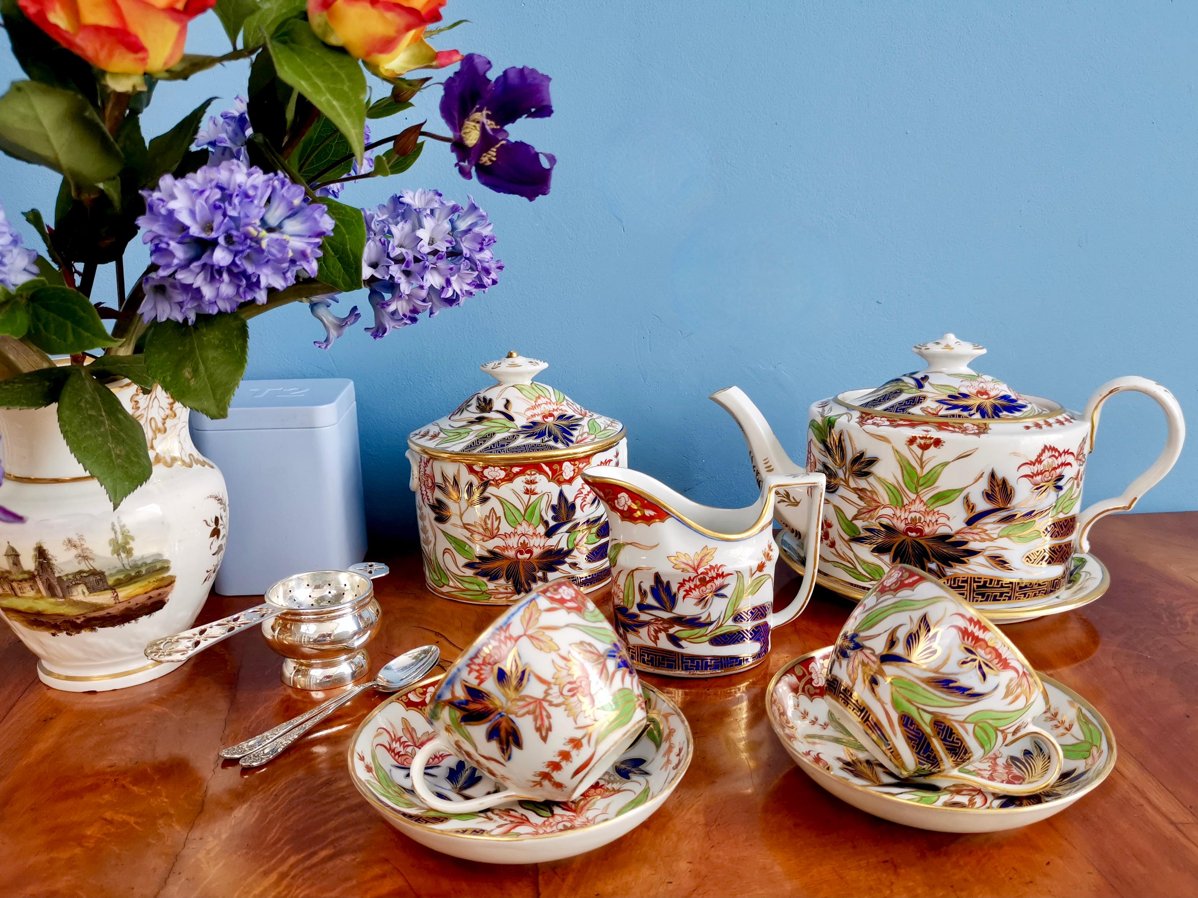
Q1. Is the teacup located at [939, 687] more than 5 centimeters wide, edge to edge?
A1. Yes.

Q2. The teacup located at [939, 687] vs the saucer located at [512, 818]: which is larger in real life?
A2. The saucer.

Q3. Which one is less deep in the scene, the silver spoon located at [319, 713] or the saucer located at [512, 818]?
A3. The saucer.

Q4. Edge to edge, how wide is the blue tin box located at [287, 480]?
A4. 9.5 centimeters.

Q5. Give the depth of the teapot located at [949, 478] relative to the camera.
A5. 54.0 centimeters.

Q6. Estimate the distance from the camera to the teacup located at [939, 687].
A6. 39.8 centimeters.

